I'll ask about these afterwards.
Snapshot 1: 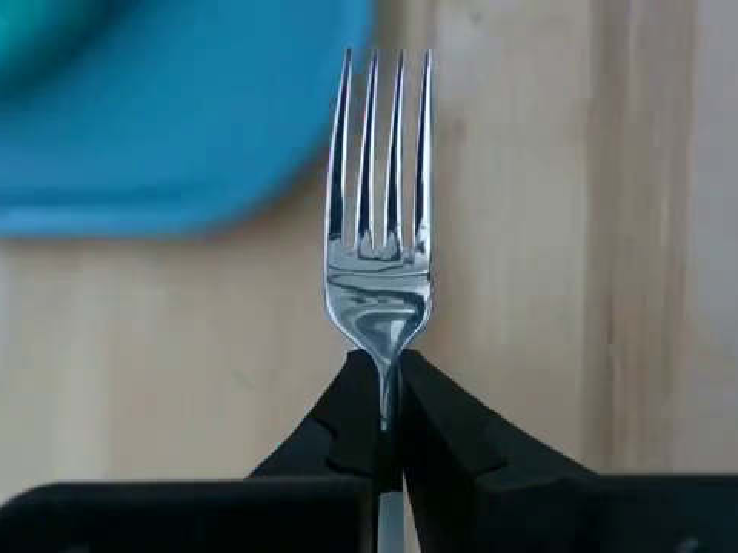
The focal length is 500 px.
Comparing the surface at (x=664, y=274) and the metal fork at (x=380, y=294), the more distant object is the surface at (x=664, y=274).
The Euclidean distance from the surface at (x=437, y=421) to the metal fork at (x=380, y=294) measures 4 cm.
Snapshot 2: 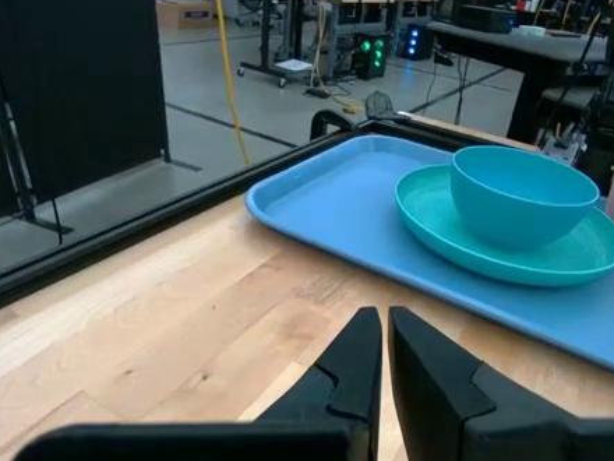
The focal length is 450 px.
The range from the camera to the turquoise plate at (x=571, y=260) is 45 cm.
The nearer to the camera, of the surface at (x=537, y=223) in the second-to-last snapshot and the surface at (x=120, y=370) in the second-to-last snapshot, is the surface at (x=537, y=223) in the second-to-last snapshot.
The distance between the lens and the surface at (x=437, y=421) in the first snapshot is 7 cm.
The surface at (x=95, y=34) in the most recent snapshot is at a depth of 210 cm.
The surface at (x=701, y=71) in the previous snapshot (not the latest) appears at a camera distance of 13 cm.
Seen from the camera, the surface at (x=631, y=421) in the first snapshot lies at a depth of 13 cm.
